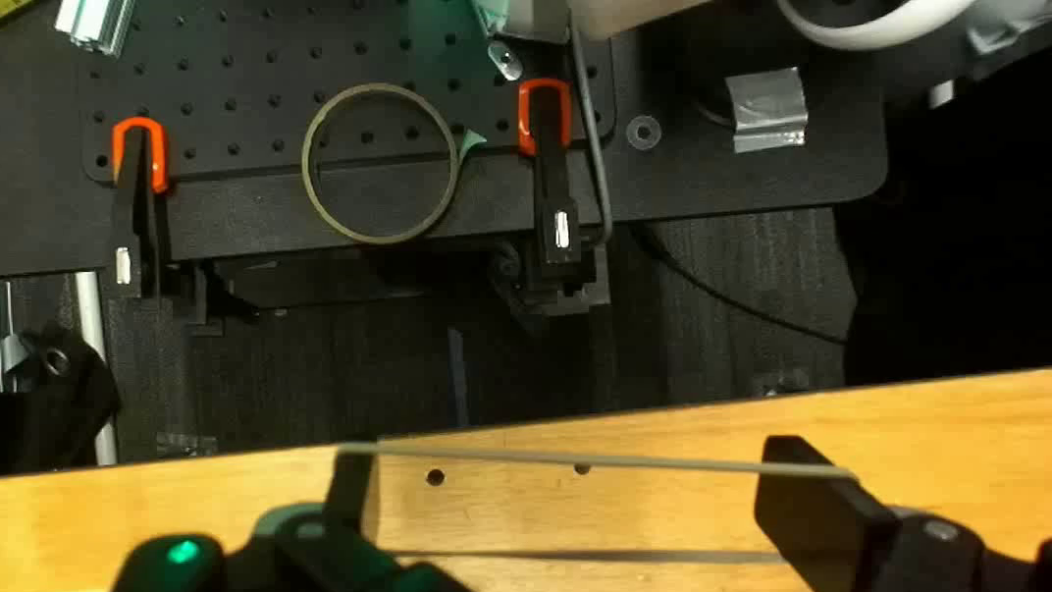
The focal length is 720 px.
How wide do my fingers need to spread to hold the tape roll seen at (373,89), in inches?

4

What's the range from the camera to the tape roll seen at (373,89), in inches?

18

